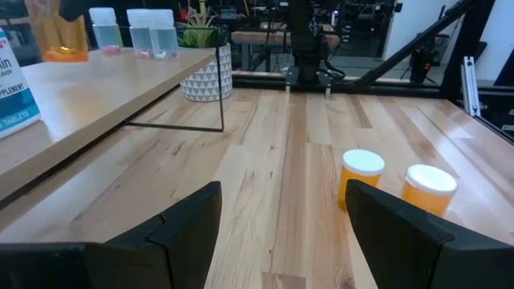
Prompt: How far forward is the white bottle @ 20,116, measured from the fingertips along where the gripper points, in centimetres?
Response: Around 6.2 cm forward.

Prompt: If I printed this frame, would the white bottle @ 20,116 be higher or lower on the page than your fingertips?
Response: The white bottle @ 20,116 is higher in the frame.

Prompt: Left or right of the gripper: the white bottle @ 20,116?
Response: That's left.

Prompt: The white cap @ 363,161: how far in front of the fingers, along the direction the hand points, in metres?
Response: Estimated 0.166 m.

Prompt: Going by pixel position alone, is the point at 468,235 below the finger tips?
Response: Yes.

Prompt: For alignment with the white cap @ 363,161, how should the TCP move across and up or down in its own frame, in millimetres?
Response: Move 103 mm to the right and 56 mm down.

